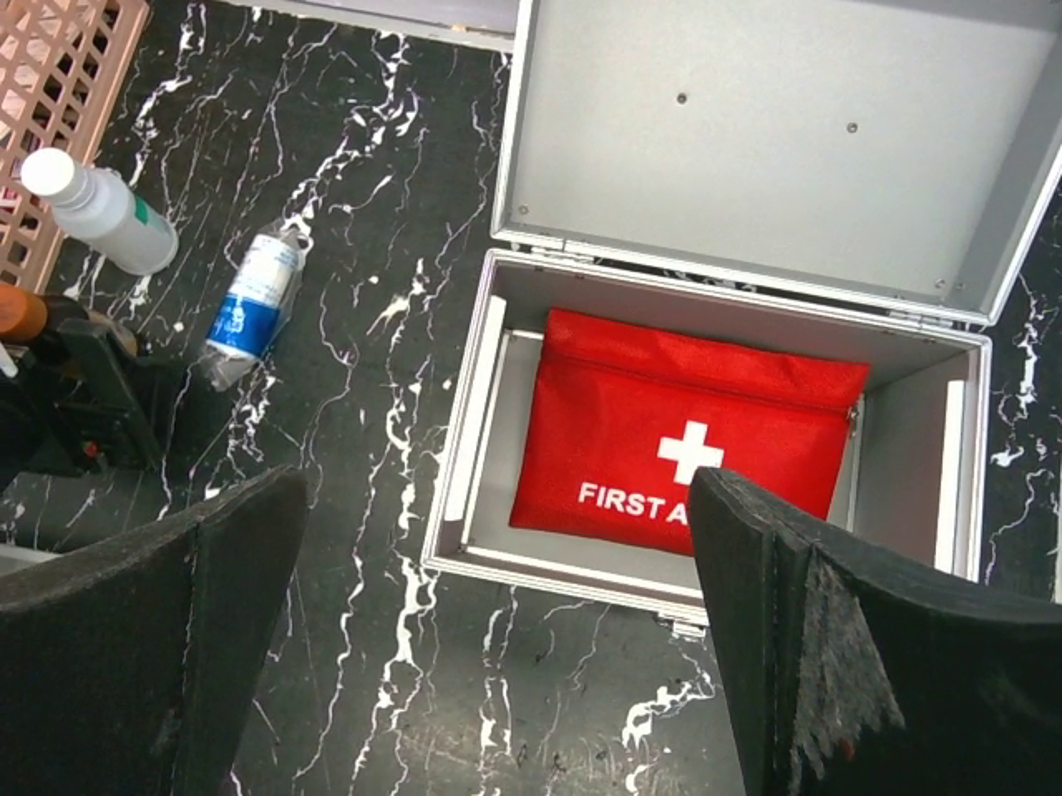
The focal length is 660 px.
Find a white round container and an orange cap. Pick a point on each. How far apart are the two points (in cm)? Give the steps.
White round container: pixel (97, 211), depth ≈ 37.9 cm
Orange cap: pixel (24, 314), depth ≈ 34.1 cm
Difference in the image plane ≈ 6.7 cm
Depth difference = 37.9 − 34.1 = 3.8 cm
Straight-line distance = √(difference in the image plane² + depth difference²) = √(6.7² + 3.8²) = 7.7 cm
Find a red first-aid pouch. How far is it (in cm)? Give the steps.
Position in the image: (639, 407)
Edge pixels: (532, 417), (837, 471)
Size in the image = √((837 − 532)² + (471 − 417)²) = 310 px
Real size ≈ 18.1 cm
Distance = focal length × real size / size in the image = 660 × 18.1 / 310 = 38.5 cm
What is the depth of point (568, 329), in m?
0.378
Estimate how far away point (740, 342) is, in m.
0.377
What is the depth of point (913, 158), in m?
0.327
